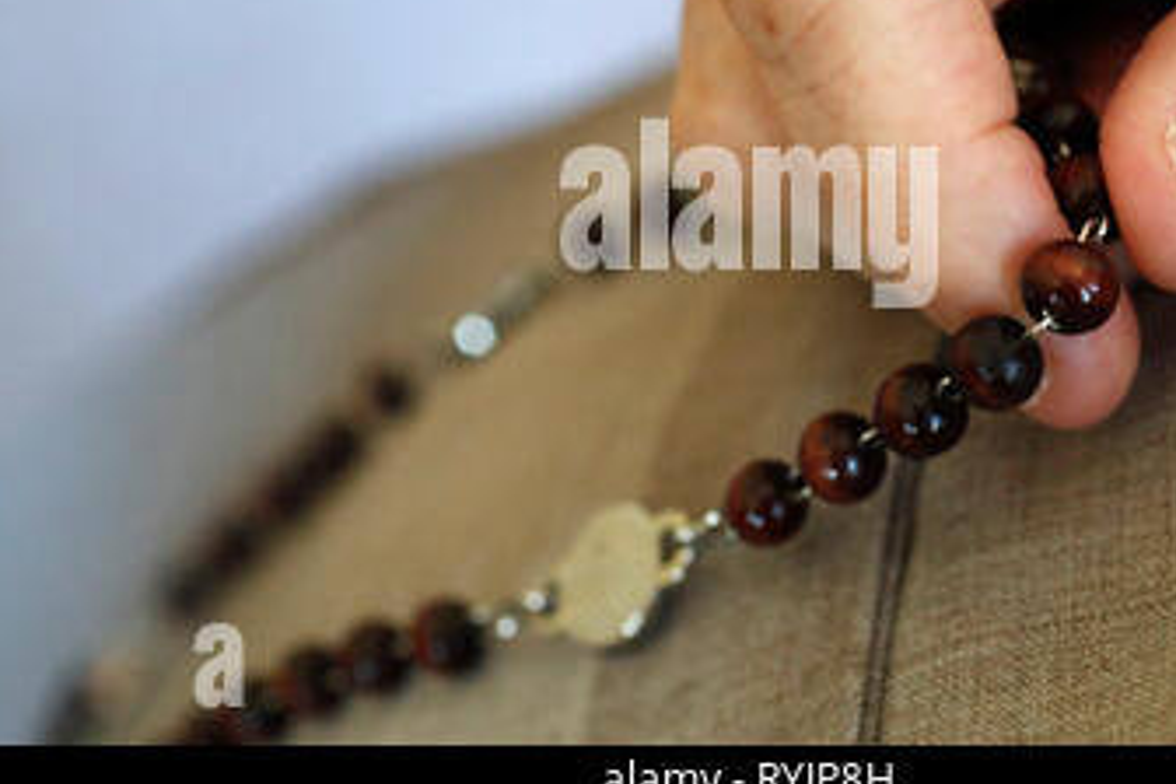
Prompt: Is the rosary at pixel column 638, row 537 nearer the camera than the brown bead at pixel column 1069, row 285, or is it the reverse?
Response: The brown bead is nearer.

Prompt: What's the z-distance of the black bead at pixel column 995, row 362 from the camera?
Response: It's about 192mm away.

